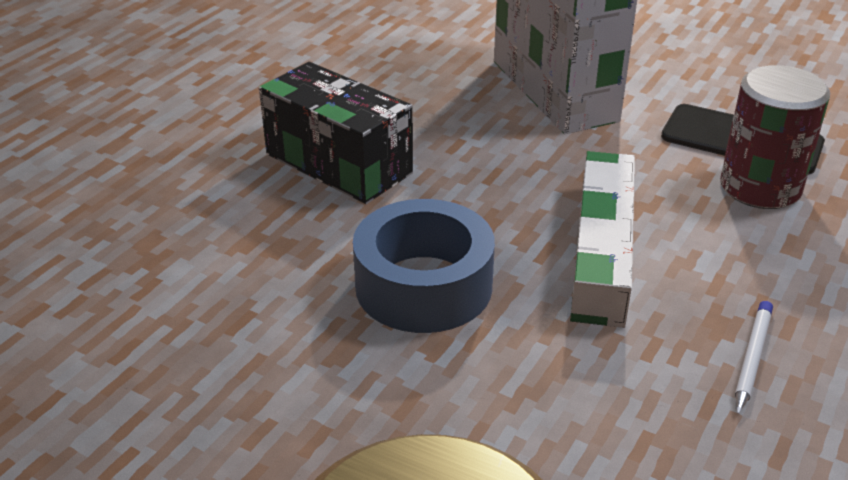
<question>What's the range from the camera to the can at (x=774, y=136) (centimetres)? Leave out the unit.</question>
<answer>84.7</answer>
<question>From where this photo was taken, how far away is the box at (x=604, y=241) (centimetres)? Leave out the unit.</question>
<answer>79.0</answer>
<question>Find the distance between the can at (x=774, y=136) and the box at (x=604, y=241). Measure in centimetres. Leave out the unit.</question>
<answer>18.8</answer>
